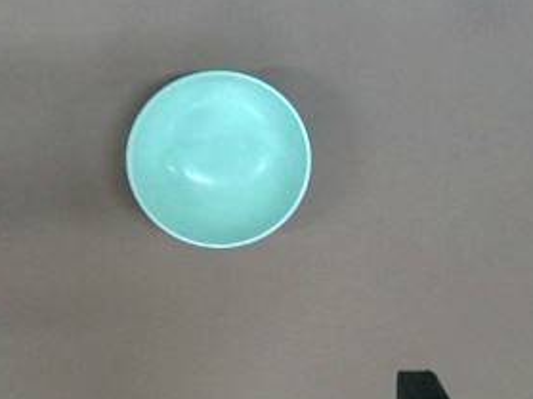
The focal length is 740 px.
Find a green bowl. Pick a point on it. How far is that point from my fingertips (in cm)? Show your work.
Where the fingertips would meet: at (179, 386), depth ≈ 16.4 cm
Green bowl: at (216, 151), depth ≈ 57.3 cm
Ahead = object depth − fingertip depth = 57.3 − 16.4 = 40.9 cm
Right of the fingertips ≈ 0.2 cm
Down from the fingertips ≈ -3.3 cm
Straight-line distance = √(ahead² + right² + down²) = √(40.9² + 0.2² + (-3.3)²) = 41.0 cm
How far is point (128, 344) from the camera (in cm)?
62.1
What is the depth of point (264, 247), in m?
0.604
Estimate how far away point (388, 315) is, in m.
0.616
